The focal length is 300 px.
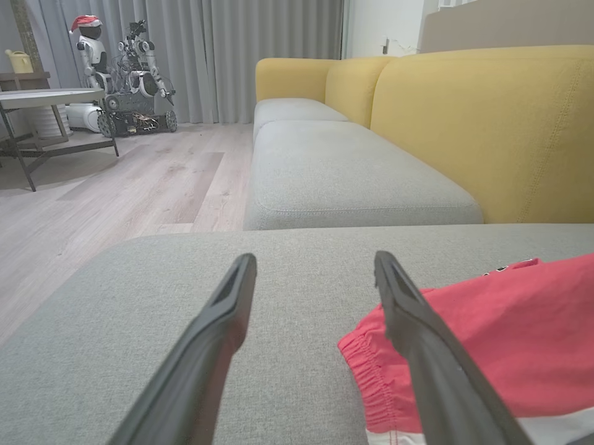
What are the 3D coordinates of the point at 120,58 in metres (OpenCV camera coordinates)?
(-1.702, -1.588, 3.006)

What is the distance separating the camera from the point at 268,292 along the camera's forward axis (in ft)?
1.106

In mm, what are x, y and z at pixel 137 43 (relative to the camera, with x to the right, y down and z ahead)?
(-1512, -1699, 2948)

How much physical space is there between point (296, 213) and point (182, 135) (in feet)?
8.894

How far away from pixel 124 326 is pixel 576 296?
0.399 meters

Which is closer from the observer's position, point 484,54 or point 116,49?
point 484,54

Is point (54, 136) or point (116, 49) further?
point (116, 49)

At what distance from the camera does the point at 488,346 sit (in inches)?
8.11

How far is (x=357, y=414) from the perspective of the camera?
214 mm

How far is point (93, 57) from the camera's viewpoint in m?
2.989

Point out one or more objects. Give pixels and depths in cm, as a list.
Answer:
- garment [536,351]: 20.2 cm
- yellow backrest [512,123]: 66.8 cm

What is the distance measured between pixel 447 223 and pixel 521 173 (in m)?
0.197

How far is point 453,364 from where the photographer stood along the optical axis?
6.1cm

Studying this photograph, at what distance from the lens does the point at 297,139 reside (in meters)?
1.098

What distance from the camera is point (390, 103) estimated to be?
4.473 ft

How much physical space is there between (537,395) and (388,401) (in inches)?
4.28

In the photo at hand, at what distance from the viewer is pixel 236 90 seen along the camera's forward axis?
3.576 meters

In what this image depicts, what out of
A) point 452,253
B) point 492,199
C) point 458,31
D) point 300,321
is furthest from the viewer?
point 458,31
